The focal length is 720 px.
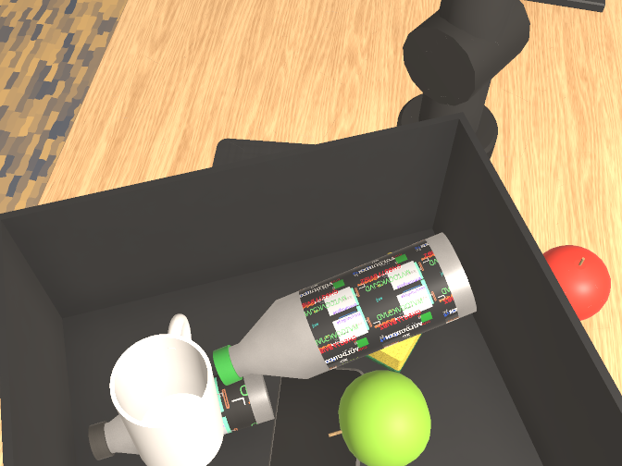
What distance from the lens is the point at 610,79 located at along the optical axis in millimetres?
890

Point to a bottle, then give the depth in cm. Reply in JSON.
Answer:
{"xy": [354, 314], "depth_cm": 54.2}

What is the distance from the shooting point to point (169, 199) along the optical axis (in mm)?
599

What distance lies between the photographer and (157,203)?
600mm

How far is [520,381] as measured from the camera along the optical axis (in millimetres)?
624

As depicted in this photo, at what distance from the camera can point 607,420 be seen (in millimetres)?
493

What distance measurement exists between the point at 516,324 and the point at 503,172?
0.253 m

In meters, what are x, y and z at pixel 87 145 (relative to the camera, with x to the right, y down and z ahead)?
(-0.260, -0.102, 0.830)

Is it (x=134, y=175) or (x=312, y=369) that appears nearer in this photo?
(x=312, y=369)

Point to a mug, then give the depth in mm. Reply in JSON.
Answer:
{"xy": [167, 395], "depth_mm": 591}

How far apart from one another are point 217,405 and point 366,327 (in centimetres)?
12.6

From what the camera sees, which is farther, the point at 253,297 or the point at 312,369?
the point at 253,297

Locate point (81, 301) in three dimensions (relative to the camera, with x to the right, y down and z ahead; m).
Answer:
(-0.220, 0.066, 0.686)

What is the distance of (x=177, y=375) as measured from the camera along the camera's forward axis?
56.7 cm

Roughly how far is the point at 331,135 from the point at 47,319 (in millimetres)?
380

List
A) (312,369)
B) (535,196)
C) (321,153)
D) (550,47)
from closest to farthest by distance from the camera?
(312,369) < (321,153) < (535,196) < (550,47)

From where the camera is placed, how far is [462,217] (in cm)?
66.8

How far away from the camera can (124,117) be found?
855mm

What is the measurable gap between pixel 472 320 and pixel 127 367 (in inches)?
13.46
